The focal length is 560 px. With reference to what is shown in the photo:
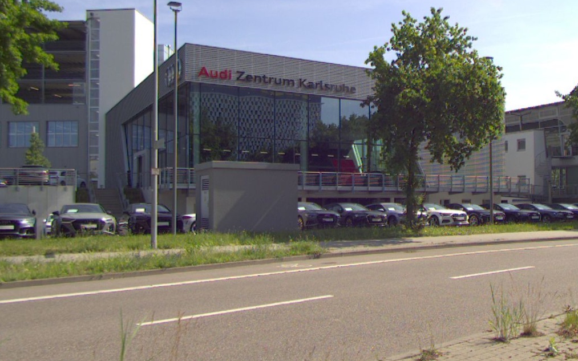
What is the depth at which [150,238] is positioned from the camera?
56.2ft

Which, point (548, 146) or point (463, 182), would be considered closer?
point (463, 182)

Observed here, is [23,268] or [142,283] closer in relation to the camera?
[142,283]

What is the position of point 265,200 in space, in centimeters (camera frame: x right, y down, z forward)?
(-92, 77, 2268)

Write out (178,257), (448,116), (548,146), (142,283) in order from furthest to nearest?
(548,146) > (448,116) > (178,257) > (142,283)

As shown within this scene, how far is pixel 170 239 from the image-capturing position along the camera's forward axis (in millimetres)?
17726

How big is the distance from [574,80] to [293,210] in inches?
824

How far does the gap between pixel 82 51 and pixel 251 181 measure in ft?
180

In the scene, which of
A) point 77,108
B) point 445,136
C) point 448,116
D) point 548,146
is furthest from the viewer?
point 77,108

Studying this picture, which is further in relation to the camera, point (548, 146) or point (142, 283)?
point (548, 146)

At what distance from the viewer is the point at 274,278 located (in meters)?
10.4

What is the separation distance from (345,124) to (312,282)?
52869 millimetres

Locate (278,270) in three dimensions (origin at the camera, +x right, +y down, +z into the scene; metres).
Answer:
(-0.19, 1.80, 11.70)

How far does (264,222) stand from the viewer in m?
22.7

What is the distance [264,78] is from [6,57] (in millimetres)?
27050

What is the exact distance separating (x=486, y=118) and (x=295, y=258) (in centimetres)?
1082

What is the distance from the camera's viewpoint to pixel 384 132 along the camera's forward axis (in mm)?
23306

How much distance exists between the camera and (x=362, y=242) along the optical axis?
17.5 metres

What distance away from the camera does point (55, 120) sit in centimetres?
7076

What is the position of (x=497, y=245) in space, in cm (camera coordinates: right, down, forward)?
(628, 189, 1651)

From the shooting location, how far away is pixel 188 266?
13109mm

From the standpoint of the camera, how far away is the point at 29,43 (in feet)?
46.3

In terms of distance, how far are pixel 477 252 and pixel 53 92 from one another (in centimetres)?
7896
